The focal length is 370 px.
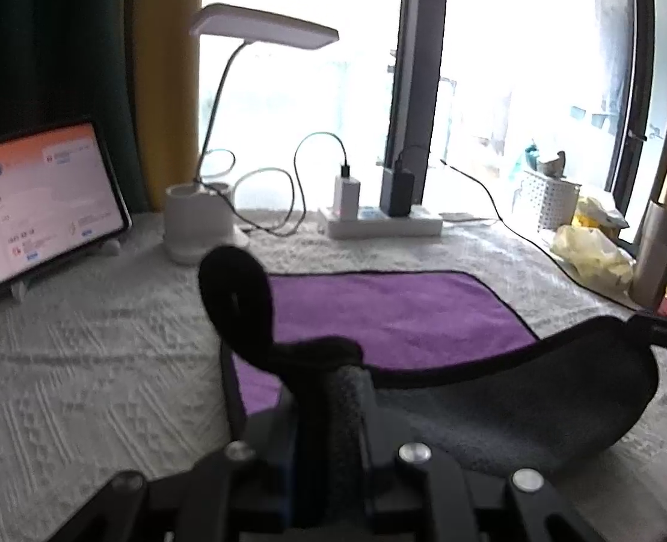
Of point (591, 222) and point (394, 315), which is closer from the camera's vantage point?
point (394, 315)

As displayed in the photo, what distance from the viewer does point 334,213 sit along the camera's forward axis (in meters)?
0.533

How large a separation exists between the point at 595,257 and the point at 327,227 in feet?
1.310

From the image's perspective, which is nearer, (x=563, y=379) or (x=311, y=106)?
(x=563, y=379)

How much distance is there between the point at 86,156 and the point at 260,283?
45.9cm

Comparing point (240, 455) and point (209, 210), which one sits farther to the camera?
point (209, 210)

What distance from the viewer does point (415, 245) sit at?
1.727 feet

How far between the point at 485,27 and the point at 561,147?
429mm

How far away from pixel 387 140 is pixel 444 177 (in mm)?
158

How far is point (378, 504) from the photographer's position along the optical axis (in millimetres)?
63

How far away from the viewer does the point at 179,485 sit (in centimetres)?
6.8

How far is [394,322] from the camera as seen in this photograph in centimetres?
34.1

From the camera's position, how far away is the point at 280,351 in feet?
0.328

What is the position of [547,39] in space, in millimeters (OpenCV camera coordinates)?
(529, -582, 666)

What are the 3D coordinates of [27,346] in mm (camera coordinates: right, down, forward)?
(-276, 63, 242)

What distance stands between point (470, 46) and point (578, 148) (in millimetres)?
523

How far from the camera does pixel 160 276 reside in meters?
0.378

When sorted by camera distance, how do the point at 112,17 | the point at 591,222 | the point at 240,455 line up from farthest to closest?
the point at 591,222
the point at 112,17
the point at 240,455

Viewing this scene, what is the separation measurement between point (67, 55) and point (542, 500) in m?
0.604

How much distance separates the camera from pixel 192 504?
57 millimetres

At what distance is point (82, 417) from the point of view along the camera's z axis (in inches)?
7.80

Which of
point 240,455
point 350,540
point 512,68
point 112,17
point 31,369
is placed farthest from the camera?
point 512,68

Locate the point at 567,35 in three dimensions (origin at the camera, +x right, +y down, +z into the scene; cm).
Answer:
(61.2, -62.8, 67.2)
